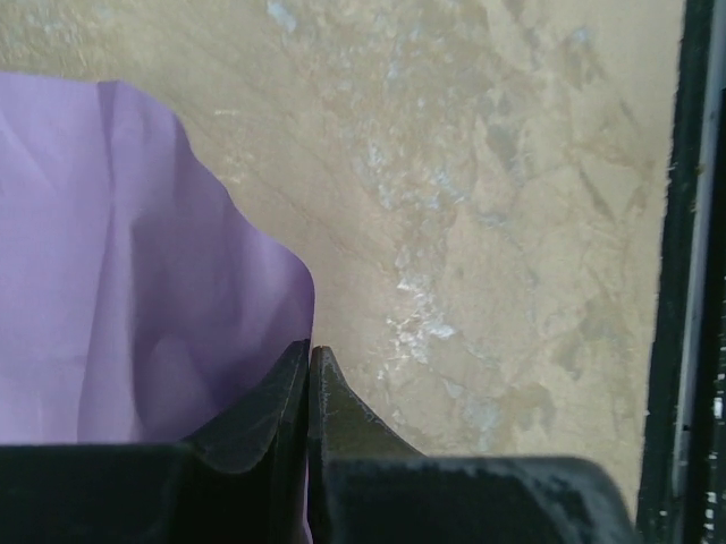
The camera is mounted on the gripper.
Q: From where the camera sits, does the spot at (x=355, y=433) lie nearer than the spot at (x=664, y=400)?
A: Yes
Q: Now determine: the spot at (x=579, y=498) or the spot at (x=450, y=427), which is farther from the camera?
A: The spot at (x=450, y=427)
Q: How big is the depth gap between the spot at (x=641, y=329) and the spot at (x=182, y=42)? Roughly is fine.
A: 6 centimeters
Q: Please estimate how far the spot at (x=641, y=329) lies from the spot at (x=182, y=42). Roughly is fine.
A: 25 centimeters
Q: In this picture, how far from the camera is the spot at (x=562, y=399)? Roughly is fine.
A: 23 centimeters
